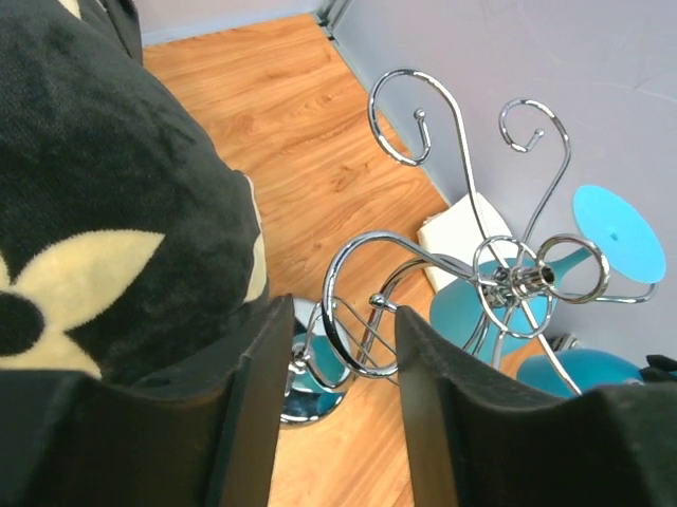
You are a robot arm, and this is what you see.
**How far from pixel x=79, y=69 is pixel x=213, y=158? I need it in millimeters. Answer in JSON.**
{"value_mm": 91}

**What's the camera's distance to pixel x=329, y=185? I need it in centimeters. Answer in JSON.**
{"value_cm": 59.5}

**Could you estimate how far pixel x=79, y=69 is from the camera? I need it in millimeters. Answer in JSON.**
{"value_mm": 229}

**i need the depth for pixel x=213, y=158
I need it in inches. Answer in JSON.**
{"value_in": 11.5}

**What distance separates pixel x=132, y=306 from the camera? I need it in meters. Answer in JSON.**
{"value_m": 0.249}

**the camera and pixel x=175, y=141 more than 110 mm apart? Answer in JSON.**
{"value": true}

